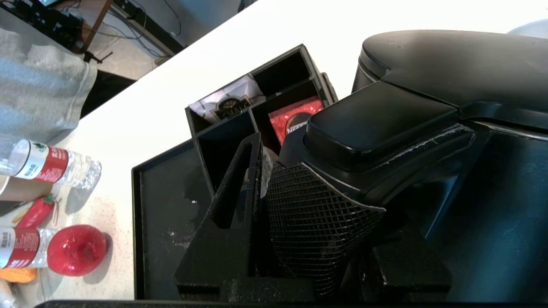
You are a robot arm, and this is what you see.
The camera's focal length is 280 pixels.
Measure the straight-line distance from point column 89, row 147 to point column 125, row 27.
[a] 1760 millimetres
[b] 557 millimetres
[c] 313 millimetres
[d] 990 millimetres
d
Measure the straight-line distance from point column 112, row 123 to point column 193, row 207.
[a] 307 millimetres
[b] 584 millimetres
a
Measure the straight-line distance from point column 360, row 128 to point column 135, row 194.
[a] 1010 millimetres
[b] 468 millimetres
b
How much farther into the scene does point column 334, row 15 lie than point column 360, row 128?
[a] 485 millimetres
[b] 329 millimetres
b
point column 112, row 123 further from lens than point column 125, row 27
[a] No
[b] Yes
a
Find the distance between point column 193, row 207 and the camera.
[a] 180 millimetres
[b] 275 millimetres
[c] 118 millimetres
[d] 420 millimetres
d
